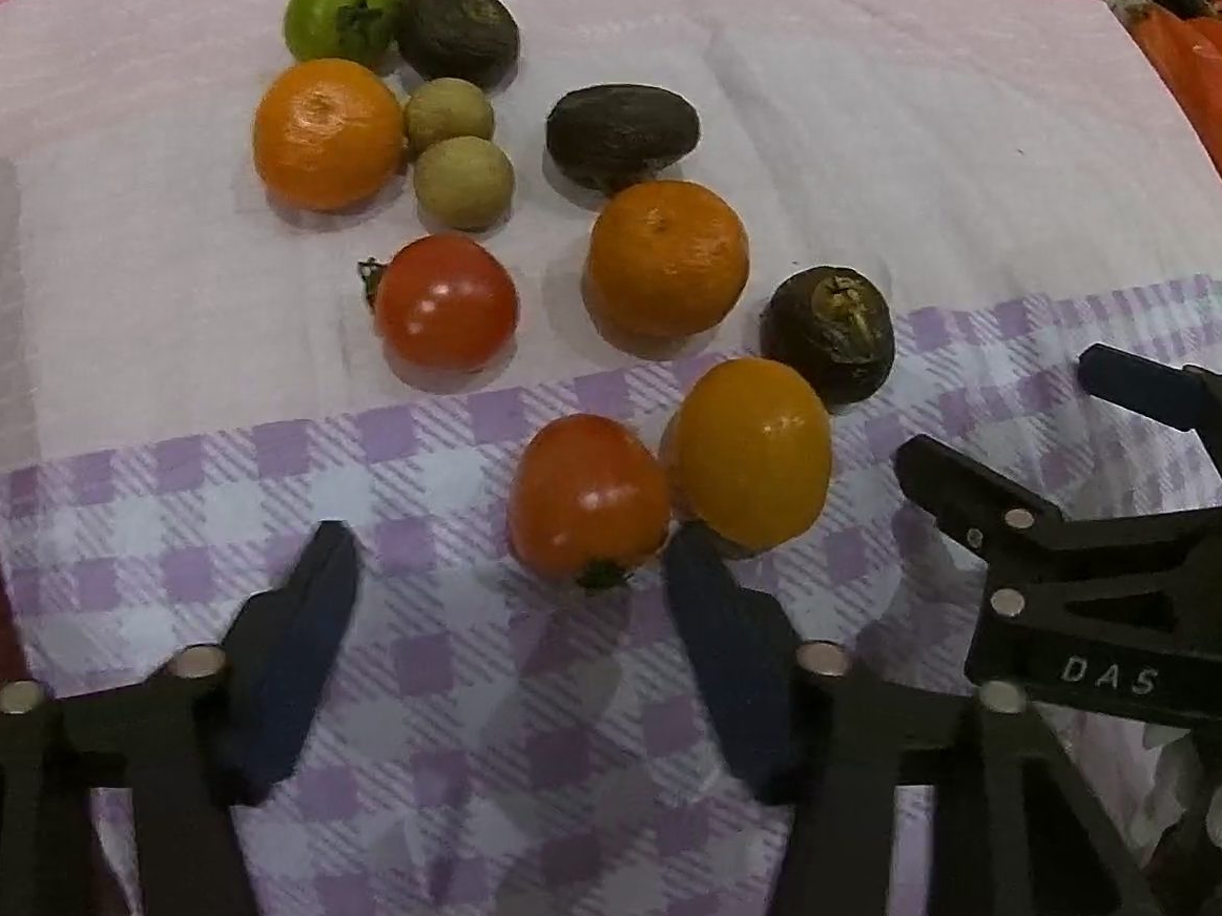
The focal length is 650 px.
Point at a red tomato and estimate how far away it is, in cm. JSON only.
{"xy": [444, 303], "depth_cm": 13.4}
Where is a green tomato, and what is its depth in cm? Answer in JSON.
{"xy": [339, 9], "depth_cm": 16.2}
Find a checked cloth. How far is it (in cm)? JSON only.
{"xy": [413, 704], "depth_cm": 12.4}
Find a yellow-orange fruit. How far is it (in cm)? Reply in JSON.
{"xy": [749, 451], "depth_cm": 12.3}
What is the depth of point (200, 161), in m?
0.172
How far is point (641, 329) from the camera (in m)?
0.148
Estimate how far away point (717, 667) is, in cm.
8.7
